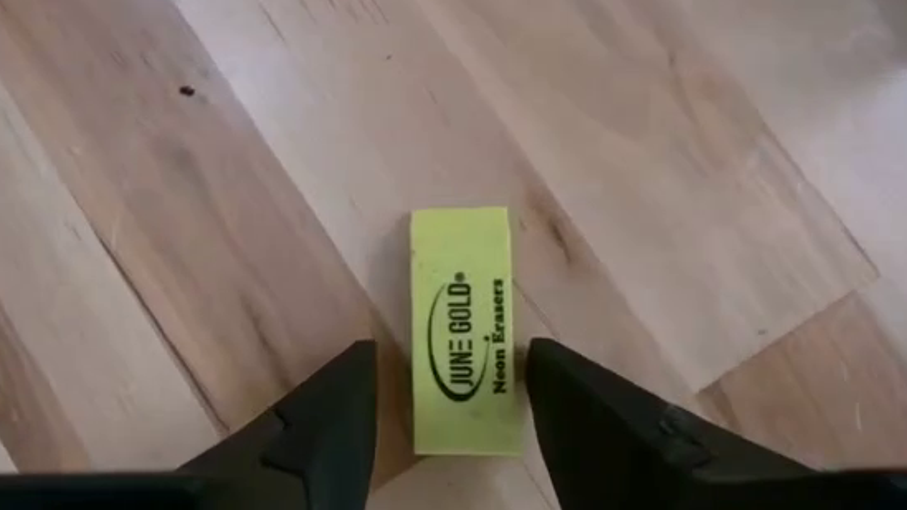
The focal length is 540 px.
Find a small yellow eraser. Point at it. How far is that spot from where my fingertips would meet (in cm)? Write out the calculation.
Where the fingertips would meet: pixel (463, 362), depth ≈ 10.9 cm
Small yellow eraser: pixel (463, 334), depth ≈ 10.1 cm
Forward = object depth − fingertip depth = 10.1 − 10.9 = -0.8 cm
Right of the fingertips ≈ -0.1 cm
Down from the fingertips ≈ -0.7 cm
Straight-line distance = √(forward² + right² + down²) = √((-0.8)² + (-0.1)² + (-0.7)²) = 1.1 cm
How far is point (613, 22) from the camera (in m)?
0.108
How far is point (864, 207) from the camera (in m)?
0.103
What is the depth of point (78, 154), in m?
0.116
